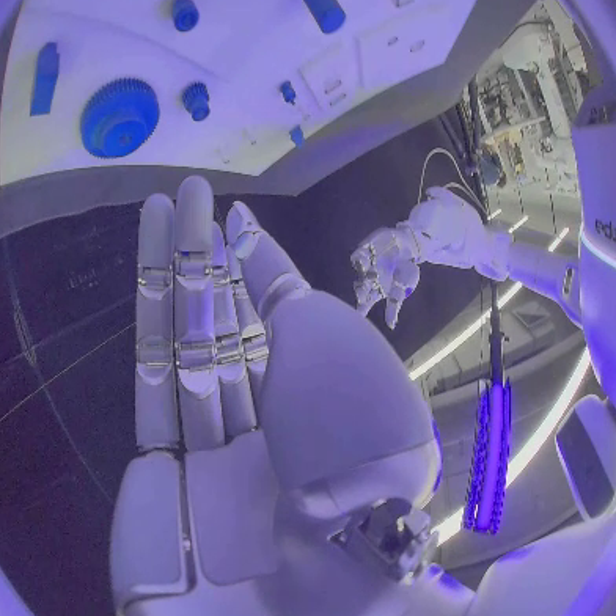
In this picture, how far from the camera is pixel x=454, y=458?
around 85.2 inches
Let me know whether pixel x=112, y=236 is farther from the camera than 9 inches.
yes
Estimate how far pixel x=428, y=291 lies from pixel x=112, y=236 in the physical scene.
around 65.4 inches
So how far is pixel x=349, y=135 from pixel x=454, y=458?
around 124.5 inches
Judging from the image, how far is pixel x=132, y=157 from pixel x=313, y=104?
around 9.3 inches
